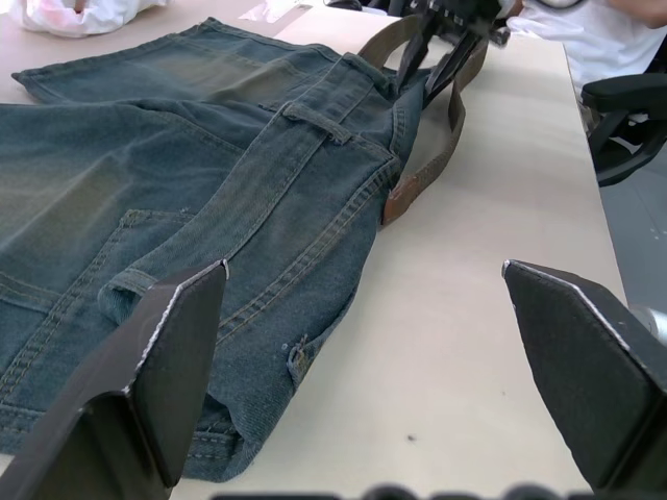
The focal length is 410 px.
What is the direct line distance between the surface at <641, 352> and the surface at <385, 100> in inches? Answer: About 14.9 inches.
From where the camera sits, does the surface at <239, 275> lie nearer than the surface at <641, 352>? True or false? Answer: False.
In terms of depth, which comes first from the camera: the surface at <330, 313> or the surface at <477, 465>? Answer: The surface at <477, 465>.
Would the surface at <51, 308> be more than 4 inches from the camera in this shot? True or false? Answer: True.
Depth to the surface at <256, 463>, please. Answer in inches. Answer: About 6.9 inches.
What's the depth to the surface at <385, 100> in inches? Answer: About 15.9 inches.
